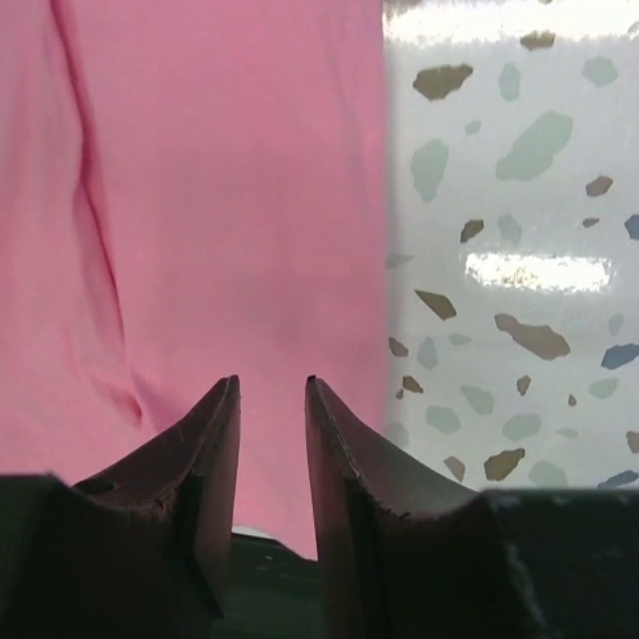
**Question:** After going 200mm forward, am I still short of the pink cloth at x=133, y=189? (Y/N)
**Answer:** N.

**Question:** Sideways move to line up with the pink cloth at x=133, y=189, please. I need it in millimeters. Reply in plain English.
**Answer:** It's 57mm left.

